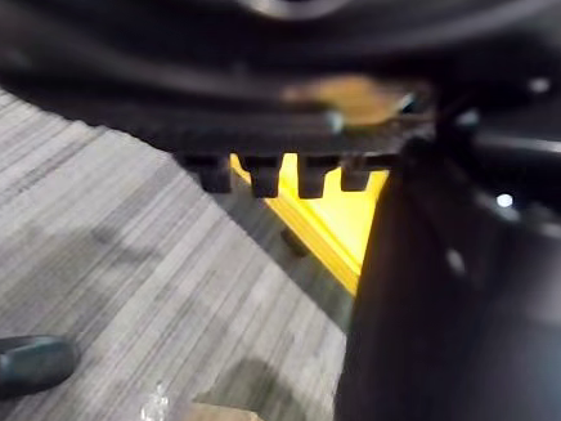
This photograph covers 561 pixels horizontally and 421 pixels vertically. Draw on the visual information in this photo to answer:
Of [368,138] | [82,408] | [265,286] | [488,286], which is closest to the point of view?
[488,286]

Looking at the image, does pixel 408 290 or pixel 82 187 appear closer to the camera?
pixel 408 290

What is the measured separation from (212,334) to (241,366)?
82 mm

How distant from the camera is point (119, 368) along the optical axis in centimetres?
58.5

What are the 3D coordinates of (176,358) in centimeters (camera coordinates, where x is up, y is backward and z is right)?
(-24.1, -63.7, -16.8)

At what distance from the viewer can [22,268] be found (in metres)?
0.548

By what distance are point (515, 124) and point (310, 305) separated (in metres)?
0.814

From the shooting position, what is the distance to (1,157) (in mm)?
567

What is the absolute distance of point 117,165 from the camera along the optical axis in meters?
0.651

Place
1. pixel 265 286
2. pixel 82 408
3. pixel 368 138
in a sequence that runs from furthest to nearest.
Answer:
pixel 265 286 > pixel 82 408 > pixel 368 138

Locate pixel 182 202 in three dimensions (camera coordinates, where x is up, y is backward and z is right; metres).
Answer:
(0.014, -0.702, -0.176)

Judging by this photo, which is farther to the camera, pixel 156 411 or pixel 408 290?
pixel 156 411

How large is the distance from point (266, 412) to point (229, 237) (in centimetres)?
32.8

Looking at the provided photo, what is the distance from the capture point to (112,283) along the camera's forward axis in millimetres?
607

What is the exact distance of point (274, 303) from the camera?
2.543 ft

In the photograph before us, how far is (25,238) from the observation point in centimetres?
55.8

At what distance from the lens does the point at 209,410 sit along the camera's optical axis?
55.2 cm

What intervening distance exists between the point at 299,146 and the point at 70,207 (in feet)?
2.016

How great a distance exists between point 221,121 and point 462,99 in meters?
0.036

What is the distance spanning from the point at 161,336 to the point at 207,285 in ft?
0.374

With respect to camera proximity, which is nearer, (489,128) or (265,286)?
(489,128)

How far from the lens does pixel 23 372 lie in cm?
49.2

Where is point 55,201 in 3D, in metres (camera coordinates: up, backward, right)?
(0.014, -0.590, -0.334)
